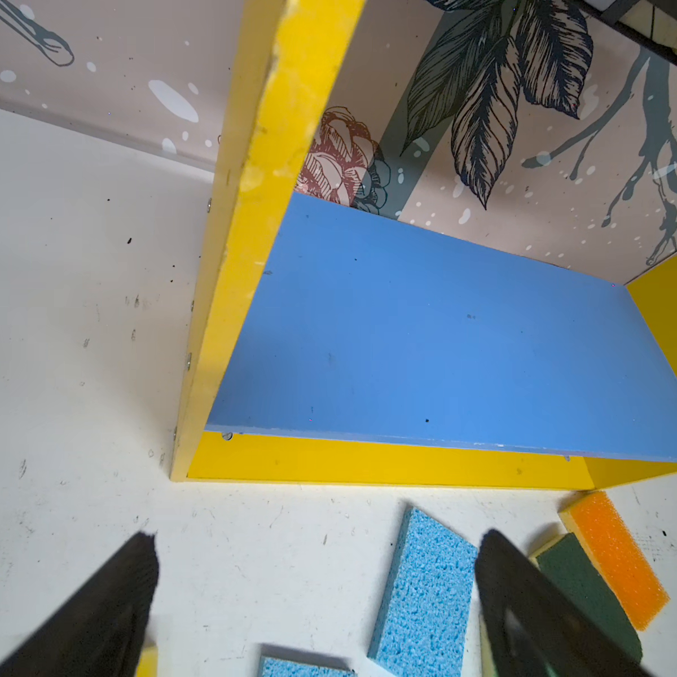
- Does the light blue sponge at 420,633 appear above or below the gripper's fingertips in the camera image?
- Below
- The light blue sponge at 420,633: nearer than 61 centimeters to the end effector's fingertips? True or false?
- True
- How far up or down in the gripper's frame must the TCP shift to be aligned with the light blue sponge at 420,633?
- 26.8 centimeters down
